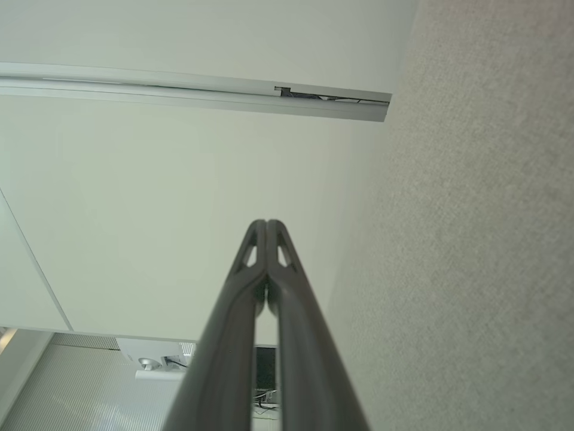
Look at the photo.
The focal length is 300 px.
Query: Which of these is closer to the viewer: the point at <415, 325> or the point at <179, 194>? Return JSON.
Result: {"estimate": "point at <415, 325>"}
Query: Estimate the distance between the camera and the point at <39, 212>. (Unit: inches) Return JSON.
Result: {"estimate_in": 31.5}
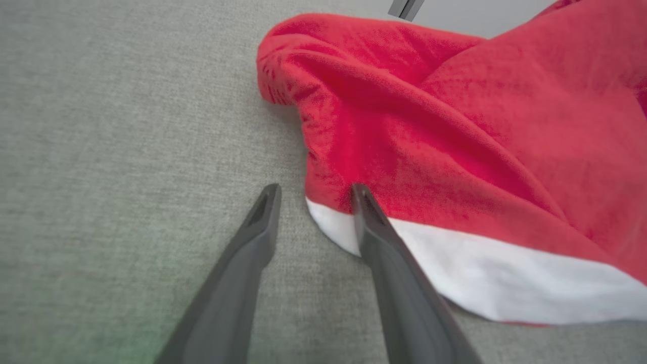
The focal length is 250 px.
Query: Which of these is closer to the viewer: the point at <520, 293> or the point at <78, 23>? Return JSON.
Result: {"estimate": "point at <520, 293>"}
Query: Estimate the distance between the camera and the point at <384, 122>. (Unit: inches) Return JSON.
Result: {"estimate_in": 4.2}
